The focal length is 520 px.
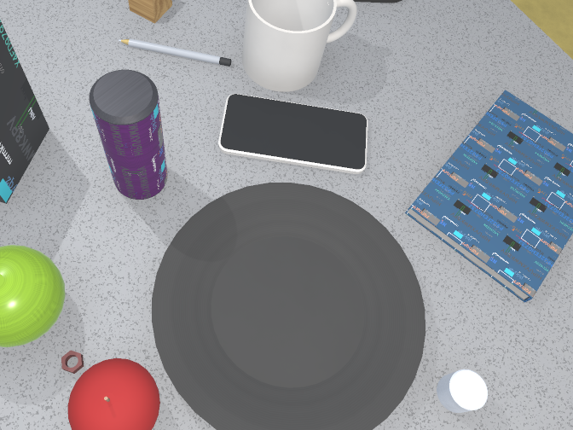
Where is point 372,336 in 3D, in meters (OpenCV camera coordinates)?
(0.076, 0.109, 0.475)

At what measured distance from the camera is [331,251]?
50.8 cm

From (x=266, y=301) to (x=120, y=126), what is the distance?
7.92 inches

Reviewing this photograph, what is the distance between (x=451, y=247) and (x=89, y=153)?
0.38 meters

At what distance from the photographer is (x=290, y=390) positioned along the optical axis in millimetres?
446

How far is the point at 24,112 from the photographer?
467mm

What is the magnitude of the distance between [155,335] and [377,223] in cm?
23.2

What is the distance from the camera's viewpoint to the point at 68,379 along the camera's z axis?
0.43m

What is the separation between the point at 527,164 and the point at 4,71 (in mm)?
517

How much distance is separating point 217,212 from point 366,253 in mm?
147

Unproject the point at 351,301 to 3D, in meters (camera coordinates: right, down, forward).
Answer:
(0.060, 0.080, 0.490)

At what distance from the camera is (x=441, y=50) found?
64.9 cm

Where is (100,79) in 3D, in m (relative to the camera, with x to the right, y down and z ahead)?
(-0.145, -0.105, 0.399)

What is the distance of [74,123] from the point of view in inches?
20.96

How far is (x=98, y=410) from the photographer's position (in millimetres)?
364

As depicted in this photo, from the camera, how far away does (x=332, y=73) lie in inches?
24.01

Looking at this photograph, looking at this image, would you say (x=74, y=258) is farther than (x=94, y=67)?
No

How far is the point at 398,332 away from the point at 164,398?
0.693 ft

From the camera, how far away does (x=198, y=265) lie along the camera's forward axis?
1.559 ft
